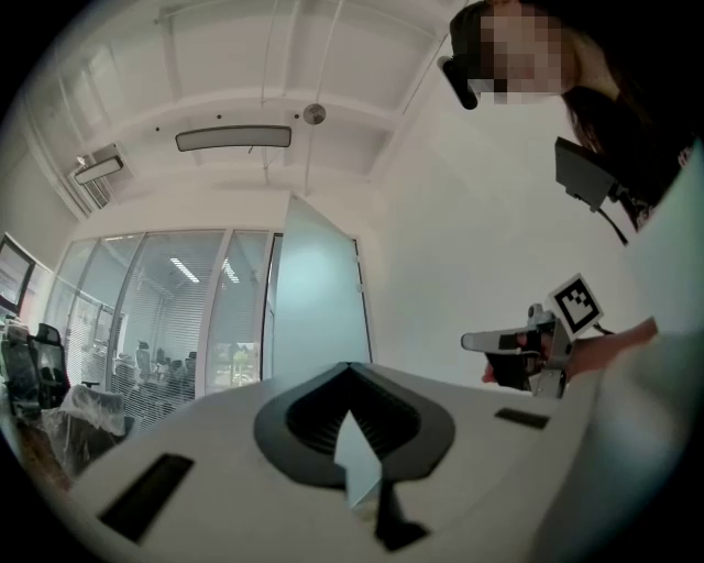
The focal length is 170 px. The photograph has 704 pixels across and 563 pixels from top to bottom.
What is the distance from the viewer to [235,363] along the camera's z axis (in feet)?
3.260

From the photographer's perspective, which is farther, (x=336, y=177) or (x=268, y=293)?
(x=336, y=177)

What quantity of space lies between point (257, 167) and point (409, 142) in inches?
79.23

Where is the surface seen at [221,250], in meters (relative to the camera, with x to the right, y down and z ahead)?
(-1.196, -0.288, 1.298)

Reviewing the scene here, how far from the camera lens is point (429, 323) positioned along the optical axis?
1.039 metres

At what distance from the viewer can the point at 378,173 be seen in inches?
82.63

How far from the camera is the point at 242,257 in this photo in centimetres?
133.5

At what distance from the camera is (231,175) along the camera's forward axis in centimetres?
172.1

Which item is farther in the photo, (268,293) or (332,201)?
(332,201)

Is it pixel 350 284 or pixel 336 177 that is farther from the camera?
pixel 336 177

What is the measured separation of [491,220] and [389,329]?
1.093m

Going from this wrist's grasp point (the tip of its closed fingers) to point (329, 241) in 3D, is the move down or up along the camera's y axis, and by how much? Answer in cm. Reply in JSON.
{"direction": "up", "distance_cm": 38.4}

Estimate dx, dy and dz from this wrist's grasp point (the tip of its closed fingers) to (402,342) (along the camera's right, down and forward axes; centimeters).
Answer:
(40.2, 44.1, 114.5)

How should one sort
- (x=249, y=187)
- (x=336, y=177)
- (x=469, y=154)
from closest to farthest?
(x=469, y=154) → (x=249, y=187) → (x=336, y=177)

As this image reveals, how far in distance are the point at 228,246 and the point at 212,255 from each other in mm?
165

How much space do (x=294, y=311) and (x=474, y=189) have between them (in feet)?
4.154

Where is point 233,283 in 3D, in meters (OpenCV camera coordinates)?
(-0.981, 0.017, 1.223)

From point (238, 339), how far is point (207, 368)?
336 millimetres

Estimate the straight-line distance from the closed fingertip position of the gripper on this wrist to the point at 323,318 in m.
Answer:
0.926

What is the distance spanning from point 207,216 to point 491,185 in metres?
2.427

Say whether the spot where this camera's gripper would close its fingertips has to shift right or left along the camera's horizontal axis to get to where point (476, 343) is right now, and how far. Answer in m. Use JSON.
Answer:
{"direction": "right", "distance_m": 0.170}

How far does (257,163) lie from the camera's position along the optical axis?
1894 mm

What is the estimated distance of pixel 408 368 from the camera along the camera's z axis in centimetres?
112.7

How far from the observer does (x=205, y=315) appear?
1046mm

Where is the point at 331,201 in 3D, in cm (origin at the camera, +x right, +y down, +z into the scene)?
(-23.5, -96.7, 189.5)

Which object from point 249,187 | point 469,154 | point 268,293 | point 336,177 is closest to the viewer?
point 469,154

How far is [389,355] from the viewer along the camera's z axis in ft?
4.209
